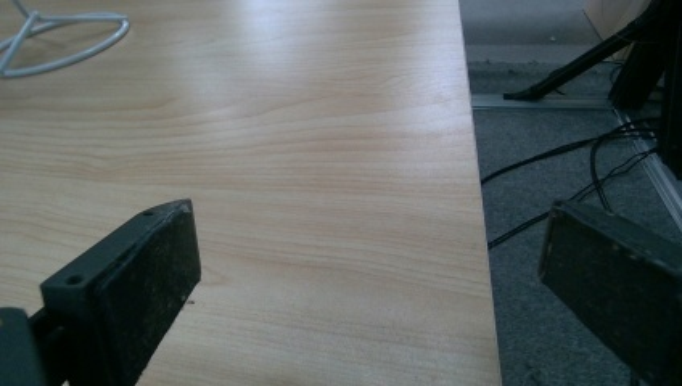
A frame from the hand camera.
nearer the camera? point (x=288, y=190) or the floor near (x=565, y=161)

Pretty sure it's point (x=288, y=190).

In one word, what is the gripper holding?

Nothing

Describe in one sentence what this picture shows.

Two dark gripper jaws are spread open over the edge of a light wood-grain table, with a white wire-like loop in the top left corner and black cables on the grey carpet to the right.

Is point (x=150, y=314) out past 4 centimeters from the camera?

Yes.

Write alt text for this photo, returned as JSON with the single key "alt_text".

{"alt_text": "Open black gripper jaws above a pale wooden tabletop, with grey carpet and black cables beyond its right edge"}

